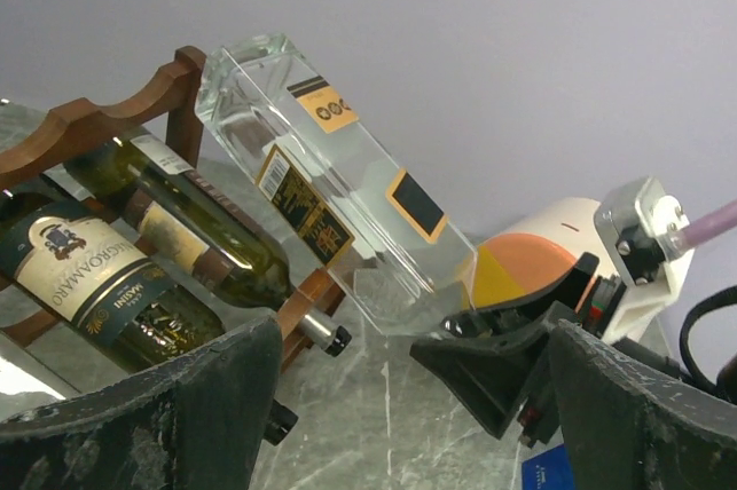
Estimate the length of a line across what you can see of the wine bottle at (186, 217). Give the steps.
Physical span ≈ 7.2 cm
Edge pixels: (159, 250), (213, 187)
Apparent span = √((213 − 159)² + (250 − 187)²) = 83 px
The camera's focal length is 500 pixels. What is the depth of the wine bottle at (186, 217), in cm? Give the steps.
Distance from the camera = focal length × physical span ÷ apparent span = 500 × 7.2 ÷ 83 = 43.4 cm
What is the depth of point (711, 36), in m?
0.625
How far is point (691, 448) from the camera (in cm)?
6.7
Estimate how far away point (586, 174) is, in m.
0.795
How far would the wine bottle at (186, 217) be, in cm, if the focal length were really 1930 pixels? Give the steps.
Distance from the camera = focal length × physical span ÷ apparent span = 1930 × 7.2 ÷ 83 = 167.4 cm
